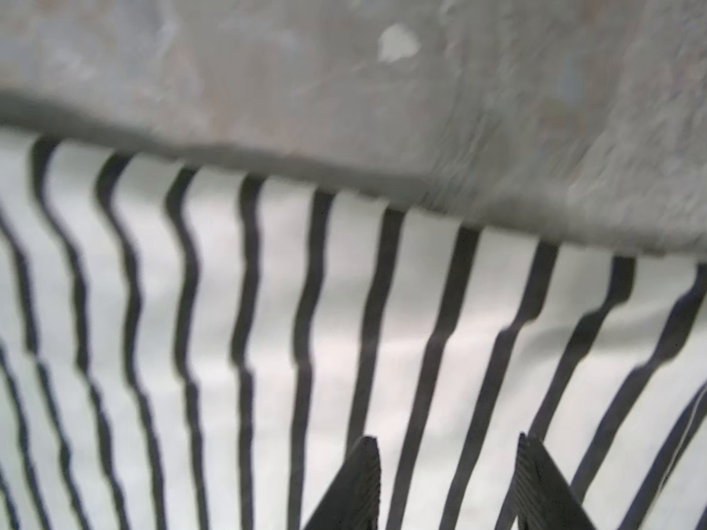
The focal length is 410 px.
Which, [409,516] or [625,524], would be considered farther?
[409,516]

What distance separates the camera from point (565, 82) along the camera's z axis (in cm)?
7.8

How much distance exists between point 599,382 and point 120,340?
152 mm

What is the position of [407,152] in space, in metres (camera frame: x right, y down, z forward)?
(0.014, -0.026, 0.097)

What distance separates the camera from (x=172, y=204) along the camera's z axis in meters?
0.126

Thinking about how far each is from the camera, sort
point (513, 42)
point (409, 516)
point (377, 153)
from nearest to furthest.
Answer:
point (513, 42)
point (377, 153)
point (409, 516)

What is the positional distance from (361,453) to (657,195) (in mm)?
84

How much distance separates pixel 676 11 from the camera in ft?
0.214

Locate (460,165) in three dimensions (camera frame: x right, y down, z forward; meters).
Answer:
(0.026, -0.022, 0.094)

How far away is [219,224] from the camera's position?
125mm

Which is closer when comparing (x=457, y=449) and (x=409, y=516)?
(x=457, y=449)

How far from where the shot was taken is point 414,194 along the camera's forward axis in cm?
10.1

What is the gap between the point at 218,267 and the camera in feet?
0.433

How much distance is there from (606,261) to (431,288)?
0.148 feet

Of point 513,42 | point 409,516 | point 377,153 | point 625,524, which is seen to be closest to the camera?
point 513,42

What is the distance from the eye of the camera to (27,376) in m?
0.184

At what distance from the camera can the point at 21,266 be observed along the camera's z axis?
0.158m

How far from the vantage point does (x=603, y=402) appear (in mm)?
108

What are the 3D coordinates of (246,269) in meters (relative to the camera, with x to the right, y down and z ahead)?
(-0.029, 0.001, 0.129)

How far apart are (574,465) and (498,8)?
122 millimetres

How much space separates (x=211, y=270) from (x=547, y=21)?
0.109 metres

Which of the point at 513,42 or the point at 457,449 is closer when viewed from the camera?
the point at 513,42

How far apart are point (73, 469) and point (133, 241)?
0.116m
